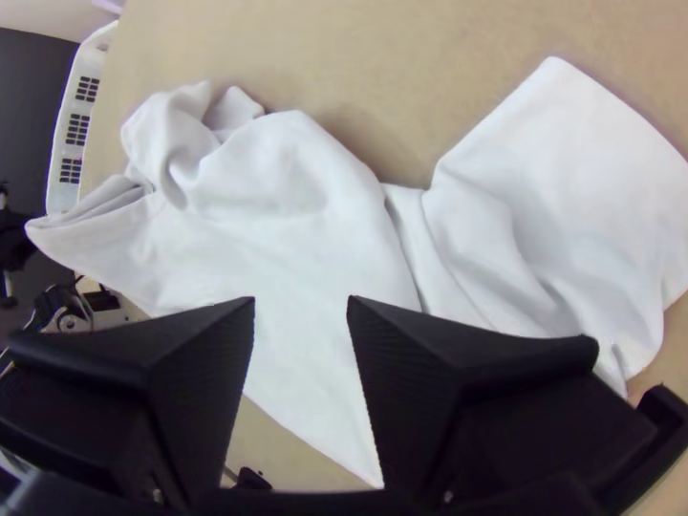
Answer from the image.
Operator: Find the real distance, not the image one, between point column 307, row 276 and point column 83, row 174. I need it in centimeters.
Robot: 59.7 cm
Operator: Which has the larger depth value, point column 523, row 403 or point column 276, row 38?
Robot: Point column 276, row 38
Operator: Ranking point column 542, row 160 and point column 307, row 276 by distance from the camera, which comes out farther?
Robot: Point column 307, row 276
